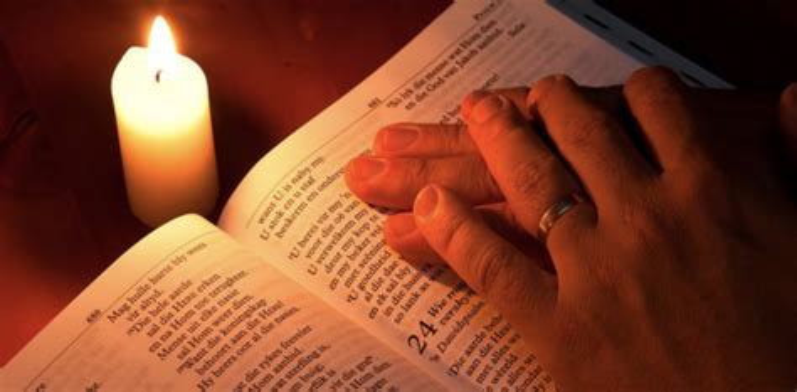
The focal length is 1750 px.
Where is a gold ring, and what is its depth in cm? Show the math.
Pixel: (559, 212)
Endpoints: (538, 238), (579, 192)
Span in pixels = sqrt((579 - 538)^2 + (238 - 192)^2) = 62 px
Actual span ≈ 2.3 cm
Distance from the camera = focal length * actual span / span in pixels = 1750 * 2.3 / 62 = 64.9 cm
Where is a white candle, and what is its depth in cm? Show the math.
Pixel: (163, 130)
Endpoints: (155, 19), (175, 216)
Span in pixels = sqrt((175 - 155)^2 + (216 - 19)^2) = 198 px
Actual span ≈ 7.9 cm
Distance from the camera = focal length * actual span / span in pixels = 1750 * 7.9 / 198 = 69.8 cm
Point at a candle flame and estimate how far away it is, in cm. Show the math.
Pixel: (162, 49)
Endpoints: (160, 15), (162, 79)
Span in pixels = sqrt((162 - 160)^2 + (79 - 15)^2) = 64 px
Actual span ≈ 2.5 cm
Distance from the camera = focal length * actual span / span in pixels = 1750 * 2.5 / 64 = 68.4 cm
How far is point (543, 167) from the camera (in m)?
0.68
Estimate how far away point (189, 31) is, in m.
0.81
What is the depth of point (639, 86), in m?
0.70
